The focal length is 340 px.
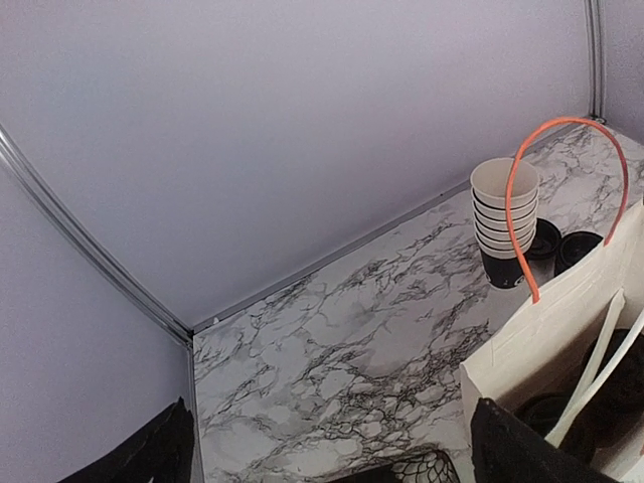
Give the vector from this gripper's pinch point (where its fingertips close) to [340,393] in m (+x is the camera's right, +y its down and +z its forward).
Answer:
(0.017, 0.161, 0.378)

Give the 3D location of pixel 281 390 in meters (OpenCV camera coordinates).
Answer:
(-0.076, 0.229, 0.512)

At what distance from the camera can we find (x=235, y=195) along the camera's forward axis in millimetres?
571

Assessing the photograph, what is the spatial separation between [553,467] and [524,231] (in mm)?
387

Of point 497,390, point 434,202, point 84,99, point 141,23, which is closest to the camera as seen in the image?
point 497,390

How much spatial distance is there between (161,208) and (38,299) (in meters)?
0.261

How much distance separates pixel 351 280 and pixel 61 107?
1.918 ft

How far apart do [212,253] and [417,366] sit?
41.7 centimetres

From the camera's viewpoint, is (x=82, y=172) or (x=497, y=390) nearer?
(x=497, y=390)

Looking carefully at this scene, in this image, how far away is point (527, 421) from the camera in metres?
0.231

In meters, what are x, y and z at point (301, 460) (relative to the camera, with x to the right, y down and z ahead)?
(-0.038, 0.301, 0.418)

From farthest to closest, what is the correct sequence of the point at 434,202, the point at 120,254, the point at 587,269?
the point at 434,202 → the point at 120,254 → the point at 587,269

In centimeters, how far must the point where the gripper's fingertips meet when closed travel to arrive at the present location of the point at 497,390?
19.6

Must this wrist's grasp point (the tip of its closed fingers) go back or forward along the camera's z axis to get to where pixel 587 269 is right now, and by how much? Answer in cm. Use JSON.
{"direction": "forward", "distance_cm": 9.5}

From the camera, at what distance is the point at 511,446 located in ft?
0.219

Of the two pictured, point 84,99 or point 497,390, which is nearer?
point 497,390

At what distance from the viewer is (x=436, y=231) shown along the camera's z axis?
0.616 m

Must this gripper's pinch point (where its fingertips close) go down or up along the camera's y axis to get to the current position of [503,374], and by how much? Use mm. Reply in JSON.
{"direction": "down", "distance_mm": 40}

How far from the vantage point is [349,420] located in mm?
437

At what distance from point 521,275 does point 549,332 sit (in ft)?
0.840

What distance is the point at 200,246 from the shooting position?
607mm

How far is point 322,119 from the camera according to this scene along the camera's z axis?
0.534 meters

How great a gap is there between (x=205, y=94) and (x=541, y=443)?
54.0 cm

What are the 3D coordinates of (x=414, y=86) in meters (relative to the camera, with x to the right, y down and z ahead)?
(0.151, -0.285, 0.539)

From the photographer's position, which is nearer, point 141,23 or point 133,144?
point 141,23

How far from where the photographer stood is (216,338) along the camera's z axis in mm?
649

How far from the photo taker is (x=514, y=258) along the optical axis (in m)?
0.407
